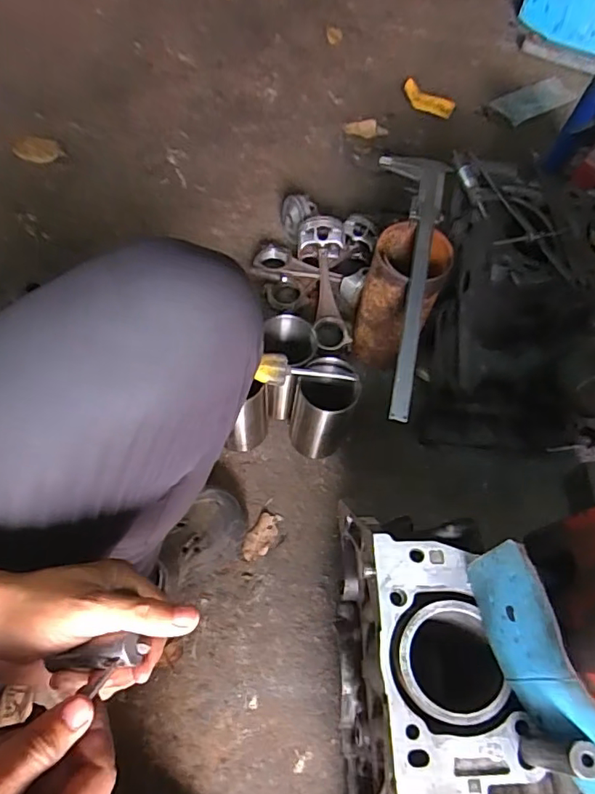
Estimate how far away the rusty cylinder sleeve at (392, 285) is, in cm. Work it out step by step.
Edge pixels: (413, 220), (366, 368)
Real size: about 21.6 cm
Size in pixels = sqrt((413 - 366)^2 + (368 - 220)^2) = 155 px
Focal length: about 540 px
Depth = focal length * real size / size in pixels = 540 * 21.6 / 155 = 75.3 cm
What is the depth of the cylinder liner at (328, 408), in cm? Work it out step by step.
Edge pixels: (332, 357), (317, 461)
Real size: about 14.0 cm
Size in pixels = sqrt((332 - 317)^2 + (461 - 357)^2) = 105 px
Depth = focal length * real size / size in pixels = 540 * 14.0 / 105 = 72.0 cm
